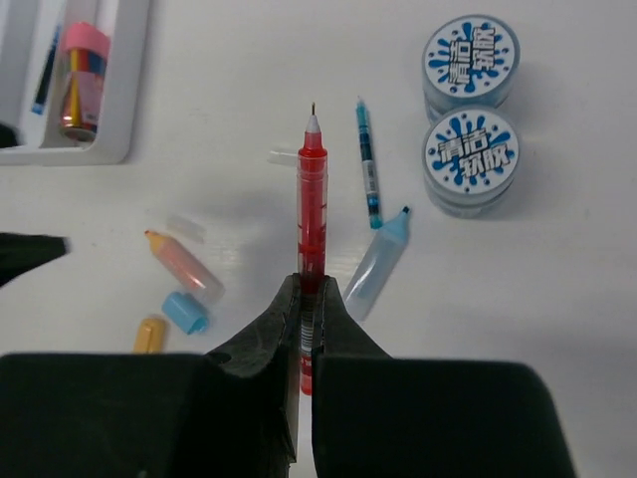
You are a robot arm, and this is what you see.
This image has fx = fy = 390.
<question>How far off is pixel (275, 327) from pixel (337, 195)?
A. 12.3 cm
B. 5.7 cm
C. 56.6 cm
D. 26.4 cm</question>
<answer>D.</answer>
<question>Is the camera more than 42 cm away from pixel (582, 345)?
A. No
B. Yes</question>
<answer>A.</answer>
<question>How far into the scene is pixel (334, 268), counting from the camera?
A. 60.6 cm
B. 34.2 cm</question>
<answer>B.</answer>
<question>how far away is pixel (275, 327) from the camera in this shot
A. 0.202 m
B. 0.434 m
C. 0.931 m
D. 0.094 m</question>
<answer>D.</answer>
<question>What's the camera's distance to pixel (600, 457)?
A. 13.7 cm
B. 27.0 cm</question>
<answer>B.</answer>
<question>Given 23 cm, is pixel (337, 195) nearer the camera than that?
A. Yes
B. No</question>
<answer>B.</answer>
